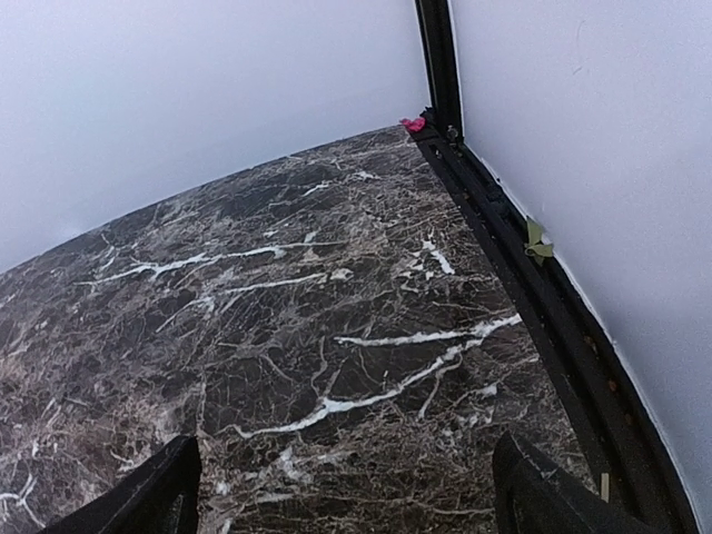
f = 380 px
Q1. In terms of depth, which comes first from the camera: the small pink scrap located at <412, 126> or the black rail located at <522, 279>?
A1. black rail

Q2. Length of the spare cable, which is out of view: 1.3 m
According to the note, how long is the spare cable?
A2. 1.3 m

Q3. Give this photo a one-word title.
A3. Marble

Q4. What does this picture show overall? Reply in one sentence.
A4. A dark marble-patterned surface with white veins lies between pale walls, with black rails along the right side and dark gripper fingers at the bottom edge.

